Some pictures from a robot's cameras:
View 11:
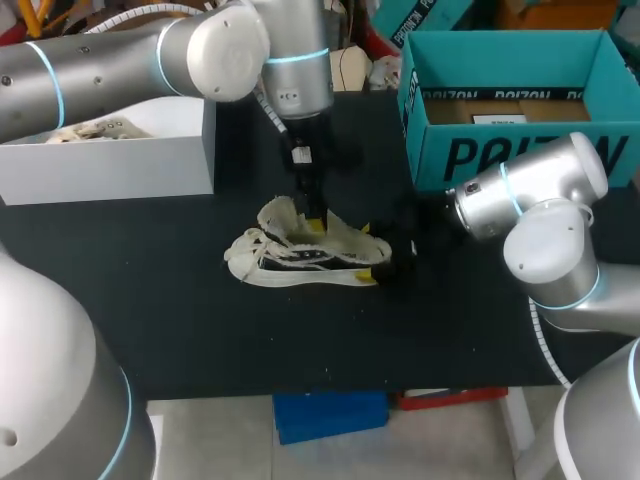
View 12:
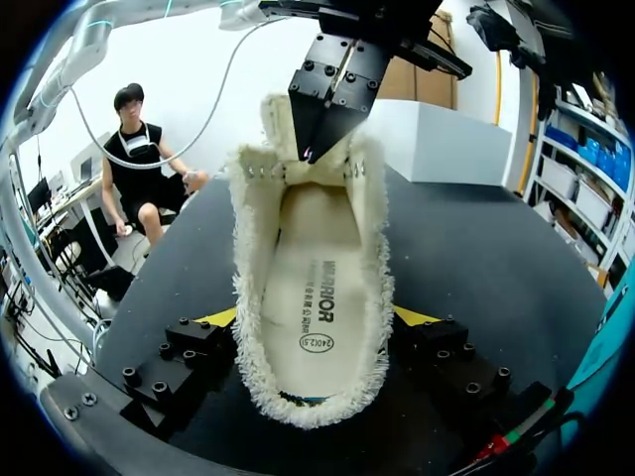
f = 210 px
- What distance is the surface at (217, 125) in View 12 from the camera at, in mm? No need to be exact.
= 1250
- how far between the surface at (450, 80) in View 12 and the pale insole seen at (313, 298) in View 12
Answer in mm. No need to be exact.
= 1781
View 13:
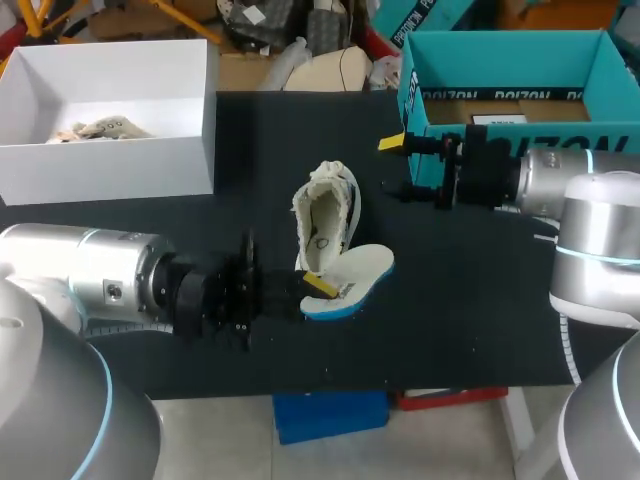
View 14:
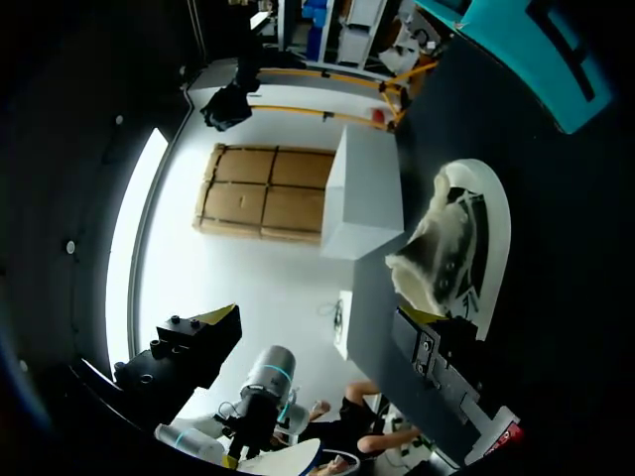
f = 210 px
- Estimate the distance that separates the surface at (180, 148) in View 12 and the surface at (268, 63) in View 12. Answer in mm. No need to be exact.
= 925
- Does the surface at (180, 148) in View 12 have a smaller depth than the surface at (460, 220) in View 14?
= no
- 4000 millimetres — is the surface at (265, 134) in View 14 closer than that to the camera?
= yes
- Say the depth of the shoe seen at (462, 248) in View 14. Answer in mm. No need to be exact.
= 171
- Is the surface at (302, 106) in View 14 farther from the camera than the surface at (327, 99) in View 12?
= yes
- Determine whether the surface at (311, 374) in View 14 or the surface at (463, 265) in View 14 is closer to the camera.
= surface at (463, 265) in View 14
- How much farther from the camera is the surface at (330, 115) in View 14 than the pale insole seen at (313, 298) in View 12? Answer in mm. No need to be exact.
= 1239
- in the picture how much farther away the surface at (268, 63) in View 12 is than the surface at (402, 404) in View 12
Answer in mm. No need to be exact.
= 954
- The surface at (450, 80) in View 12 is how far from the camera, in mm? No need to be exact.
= 1006
